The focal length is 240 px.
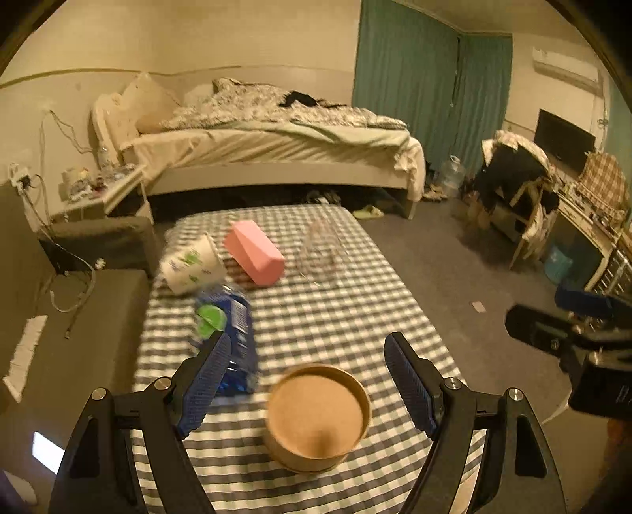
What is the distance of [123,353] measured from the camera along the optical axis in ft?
1.553

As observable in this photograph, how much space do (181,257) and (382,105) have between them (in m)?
3.218

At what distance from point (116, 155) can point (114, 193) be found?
54.6 cm

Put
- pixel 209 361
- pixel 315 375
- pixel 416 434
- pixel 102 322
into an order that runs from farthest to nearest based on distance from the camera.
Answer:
pixel 102 322
pixel 416 434
pixel 315 375
pixel 209 361

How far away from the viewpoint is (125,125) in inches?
40.65

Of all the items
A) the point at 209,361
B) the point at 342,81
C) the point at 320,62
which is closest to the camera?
the point at 209,361

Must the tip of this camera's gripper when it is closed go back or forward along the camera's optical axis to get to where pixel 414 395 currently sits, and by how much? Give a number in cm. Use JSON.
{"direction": "back", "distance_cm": 5.0}

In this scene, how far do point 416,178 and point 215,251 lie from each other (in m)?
1.566

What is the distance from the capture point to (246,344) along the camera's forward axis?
0.720ft

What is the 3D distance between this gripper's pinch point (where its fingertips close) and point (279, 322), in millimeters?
182

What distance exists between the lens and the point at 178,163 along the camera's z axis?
1.169 m

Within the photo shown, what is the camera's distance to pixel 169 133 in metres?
1.112

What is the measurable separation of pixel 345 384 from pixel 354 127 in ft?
4.870

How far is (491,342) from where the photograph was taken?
88.3cm

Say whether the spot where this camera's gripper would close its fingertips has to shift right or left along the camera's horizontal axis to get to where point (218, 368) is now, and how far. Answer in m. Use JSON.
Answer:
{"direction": "left", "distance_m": 0.038}

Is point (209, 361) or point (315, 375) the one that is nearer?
point (209, 361)

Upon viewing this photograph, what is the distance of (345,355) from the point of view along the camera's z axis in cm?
27.7

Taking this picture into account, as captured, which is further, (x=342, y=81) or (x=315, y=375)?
(x=342, y=81)

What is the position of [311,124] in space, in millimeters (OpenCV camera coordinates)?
(28, -843, 1226)

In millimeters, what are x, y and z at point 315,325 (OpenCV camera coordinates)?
(11, 70, 308)

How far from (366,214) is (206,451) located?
166.4cm

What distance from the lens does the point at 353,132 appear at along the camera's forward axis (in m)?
1.258

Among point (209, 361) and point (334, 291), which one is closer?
point (209, 361)

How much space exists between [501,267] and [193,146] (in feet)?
7.188

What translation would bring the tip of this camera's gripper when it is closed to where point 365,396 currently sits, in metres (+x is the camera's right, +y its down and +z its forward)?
(0.043, 0.057, 0.027)

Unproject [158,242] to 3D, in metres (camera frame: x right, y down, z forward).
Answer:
(-0.887, -0.171, 1.259)

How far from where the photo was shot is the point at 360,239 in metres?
0.471
